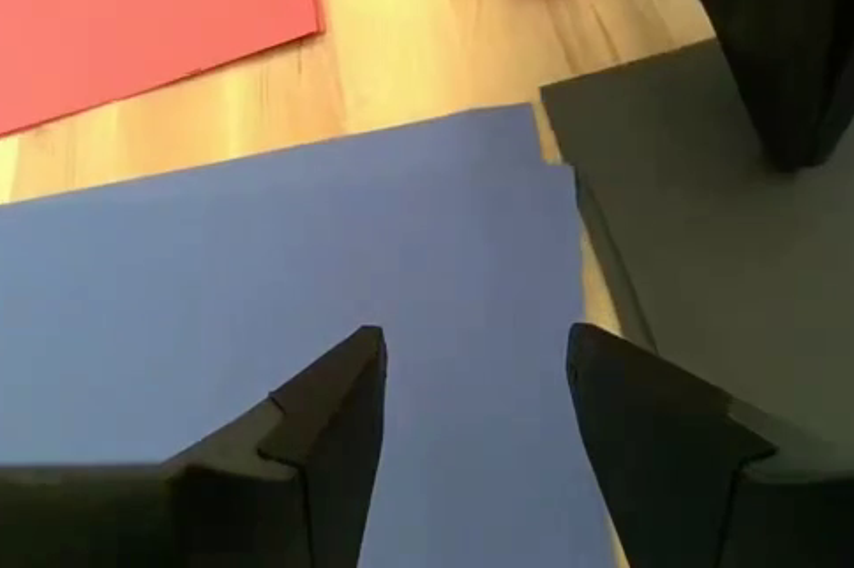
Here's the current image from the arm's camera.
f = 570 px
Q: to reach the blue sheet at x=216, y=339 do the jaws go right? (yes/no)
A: No
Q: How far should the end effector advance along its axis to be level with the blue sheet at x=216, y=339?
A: 2.2 inches or so.
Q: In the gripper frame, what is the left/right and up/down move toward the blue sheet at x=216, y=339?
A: It's 3.0 inches to the left and 1.1 inches down.
